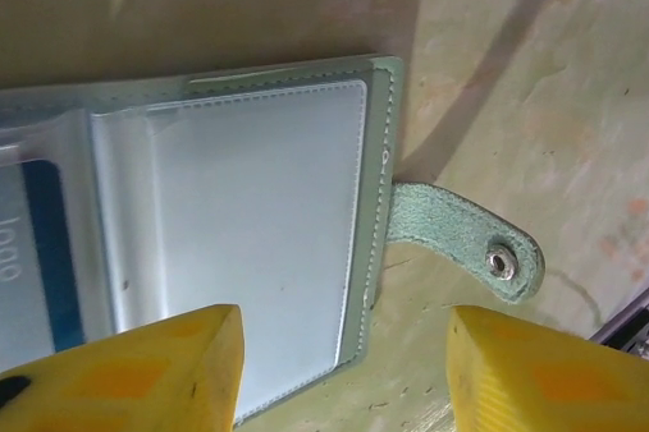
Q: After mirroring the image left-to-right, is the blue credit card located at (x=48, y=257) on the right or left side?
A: right
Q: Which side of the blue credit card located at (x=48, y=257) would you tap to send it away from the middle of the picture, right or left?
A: right
